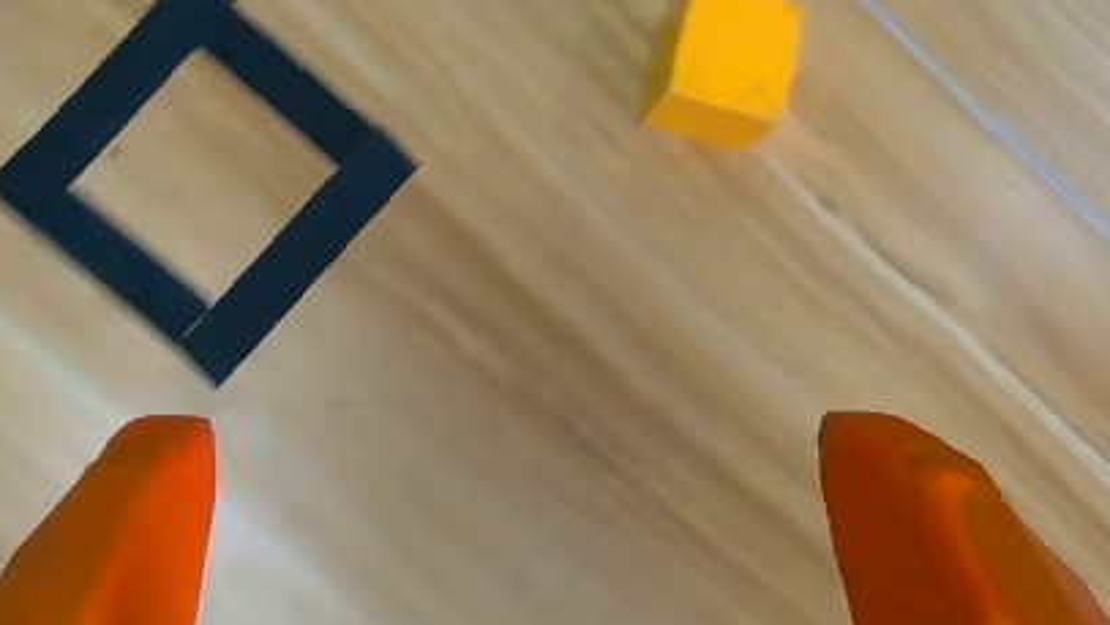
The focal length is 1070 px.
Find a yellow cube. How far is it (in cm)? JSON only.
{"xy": [729, 58], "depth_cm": 34.0}
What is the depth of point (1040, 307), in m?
0.392
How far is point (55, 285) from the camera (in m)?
0.354
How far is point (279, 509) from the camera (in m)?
0.362
